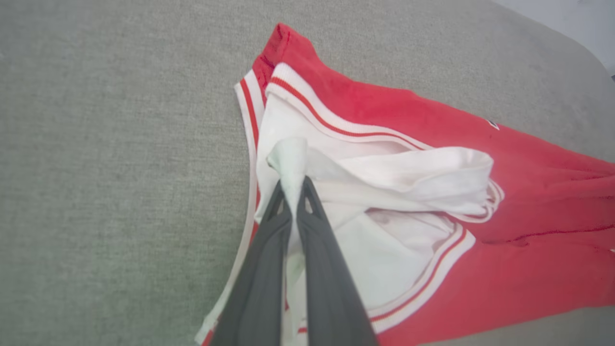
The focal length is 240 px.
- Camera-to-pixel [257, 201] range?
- 13.9 centimeters.
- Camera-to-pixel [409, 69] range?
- 21.6 centimeters.
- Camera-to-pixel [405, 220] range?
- 15.3 centimeters.
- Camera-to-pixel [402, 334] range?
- 13.5 centimeters.
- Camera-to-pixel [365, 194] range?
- 14.1 centimeters.
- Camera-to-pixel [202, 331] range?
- 11.7 centimeters.
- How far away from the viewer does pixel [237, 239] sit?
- 13.4 centimeters.
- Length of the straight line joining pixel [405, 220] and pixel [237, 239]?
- 10.6 centimeters.
